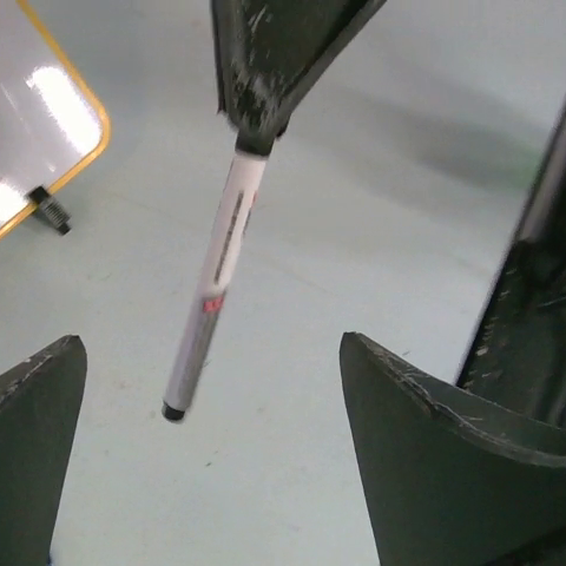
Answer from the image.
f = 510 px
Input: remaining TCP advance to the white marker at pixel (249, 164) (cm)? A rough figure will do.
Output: around 4 cm
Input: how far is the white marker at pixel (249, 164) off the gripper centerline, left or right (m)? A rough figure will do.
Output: right: 0.01 m
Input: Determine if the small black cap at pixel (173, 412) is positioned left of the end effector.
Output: yep
